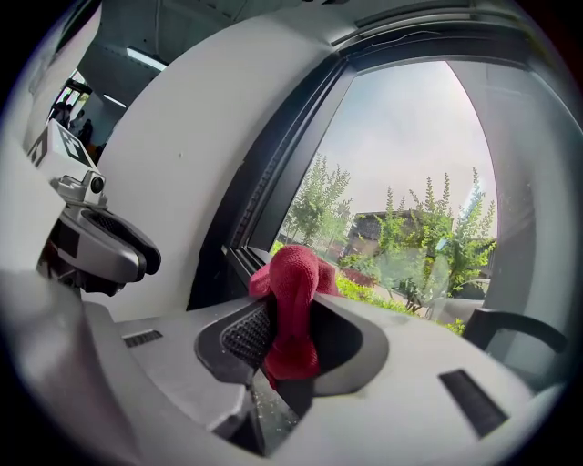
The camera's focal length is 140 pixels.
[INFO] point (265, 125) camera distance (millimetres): 255
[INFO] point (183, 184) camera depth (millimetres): 193
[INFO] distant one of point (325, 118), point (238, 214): point (325, 118)
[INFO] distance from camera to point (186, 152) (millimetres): 180
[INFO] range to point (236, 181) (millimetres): 249
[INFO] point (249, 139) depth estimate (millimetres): 244
